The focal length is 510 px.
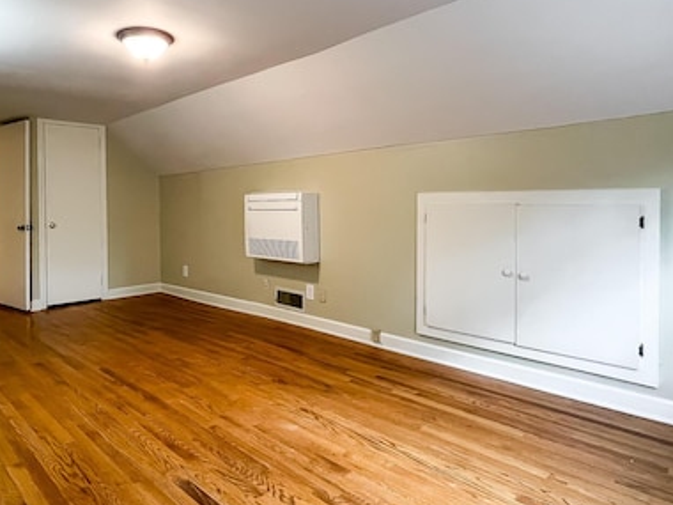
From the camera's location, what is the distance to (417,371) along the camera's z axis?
3538 millimetres

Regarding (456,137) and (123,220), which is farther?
(123,220)

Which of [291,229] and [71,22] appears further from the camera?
[291,229]

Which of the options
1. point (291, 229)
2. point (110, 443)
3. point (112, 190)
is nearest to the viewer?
point (110, 443)

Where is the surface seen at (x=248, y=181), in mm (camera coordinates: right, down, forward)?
(-903, -725, 5049)

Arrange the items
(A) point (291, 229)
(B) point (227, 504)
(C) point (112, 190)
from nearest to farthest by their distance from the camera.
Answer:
(B) point (227, 504) → (A) point (291, 229) → (C) point (112, 190)

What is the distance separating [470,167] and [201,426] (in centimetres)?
231

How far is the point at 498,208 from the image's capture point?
3.37 m

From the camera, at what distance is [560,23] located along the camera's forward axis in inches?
96.5

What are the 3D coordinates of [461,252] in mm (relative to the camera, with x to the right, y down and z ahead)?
(806, -15, 3558)

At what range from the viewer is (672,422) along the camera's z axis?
2.88 m

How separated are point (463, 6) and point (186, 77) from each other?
6.65 feet

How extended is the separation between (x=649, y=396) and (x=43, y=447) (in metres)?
3.00

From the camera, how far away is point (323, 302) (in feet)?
14.7

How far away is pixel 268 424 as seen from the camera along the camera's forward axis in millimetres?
2623

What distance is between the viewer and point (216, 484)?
2.05 m

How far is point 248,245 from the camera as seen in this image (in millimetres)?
4867

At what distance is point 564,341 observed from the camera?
10.4ft

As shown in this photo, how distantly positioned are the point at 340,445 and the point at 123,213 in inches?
173

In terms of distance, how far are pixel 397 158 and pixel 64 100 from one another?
292 centimetres

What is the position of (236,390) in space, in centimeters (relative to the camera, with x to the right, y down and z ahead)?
(-61, 81, 306)

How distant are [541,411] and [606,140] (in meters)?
1.50

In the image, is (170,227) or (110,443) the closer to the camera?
(110,443)
